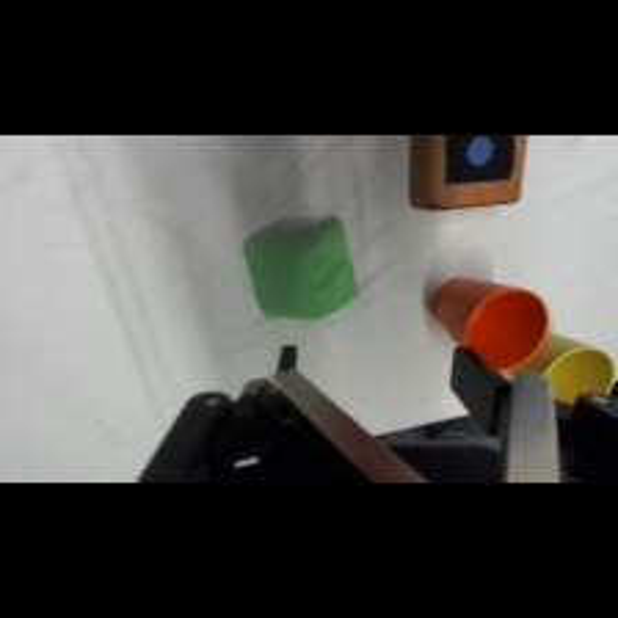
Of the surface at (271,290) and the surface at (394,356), the surface at (271,290) is higher.
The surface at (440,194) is 3.9 centimetres above the table.
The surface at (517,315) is 5.0 centimetres above the table.
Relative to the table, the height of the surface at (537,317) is 6.8 centimetres.
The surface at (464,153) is 3.8 centimetres above the table.
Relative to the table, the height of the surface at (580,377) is 3.7 centimetres.
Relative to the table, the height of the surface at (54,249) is 0.0 centimetres.
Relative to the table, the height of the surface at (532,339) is 6.7 centimetres.
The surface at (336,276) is 3.3 centimetres above the table.
